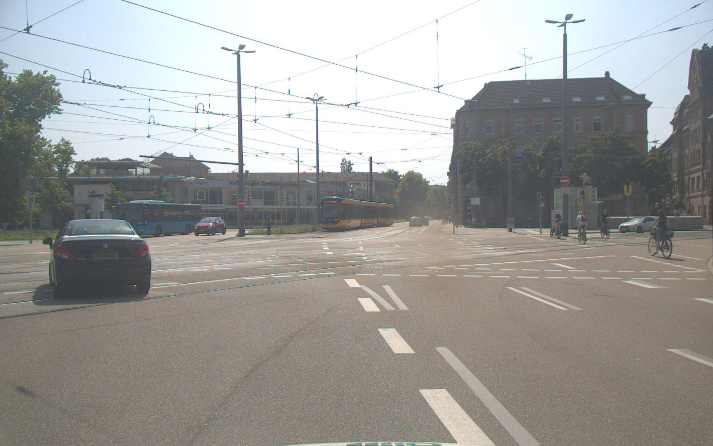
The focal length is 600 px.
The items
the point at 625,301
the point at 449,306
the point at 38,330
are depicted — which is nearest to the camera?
the point at 38,330

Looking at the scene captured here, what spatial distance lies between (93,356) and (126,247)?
15.1ft

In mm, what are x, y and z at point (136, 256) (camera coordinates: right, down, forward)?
(-4104, 644, 10871)

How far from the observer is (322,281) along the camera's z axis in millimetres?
13623

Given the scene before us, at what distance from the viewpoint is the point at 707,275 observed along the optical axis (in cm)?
1594

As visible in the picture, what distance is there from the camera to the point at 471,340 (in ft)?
25.2

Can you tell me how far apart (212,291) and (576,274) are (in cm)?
955

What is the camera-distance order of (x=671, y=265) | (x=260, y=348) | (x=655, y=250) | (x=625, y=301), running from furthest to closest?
(x=655, y=250) > (x=671, y=265) > (x=625, y=301) > (x=260, y=348)

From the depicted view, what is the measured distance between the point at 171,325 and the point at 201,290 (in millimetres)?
3719

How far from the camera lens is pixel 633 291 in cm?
1279

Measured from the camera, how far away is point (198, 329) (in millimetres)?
8205

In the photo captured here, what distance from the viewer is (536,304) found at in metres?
10.8

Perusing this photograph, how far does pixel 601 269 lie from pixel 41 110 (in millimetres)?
64109

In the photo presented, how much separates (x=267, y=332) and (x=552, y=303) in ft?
18.0

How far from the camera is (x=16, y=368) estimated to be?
6127 millimetres

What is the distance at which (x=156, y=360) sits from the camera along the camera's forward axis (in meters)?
6.47

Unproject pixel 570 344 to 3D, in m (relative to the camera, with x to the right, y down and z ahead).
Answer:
(2.62, 1.50, 7.53)

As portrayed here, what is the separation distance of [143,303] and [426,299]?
16.5ft

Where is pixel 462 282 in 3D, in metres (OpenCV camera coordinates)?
(2.33, 1.39, 13.92)

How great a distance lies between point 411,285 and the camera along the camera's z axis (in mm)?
13141

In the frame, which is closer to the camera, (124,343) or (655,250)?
(124,343)

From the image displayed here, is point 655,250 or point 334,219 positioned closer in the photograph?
point 655,250

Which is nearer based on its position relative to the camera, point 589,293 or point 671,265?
point 589,293
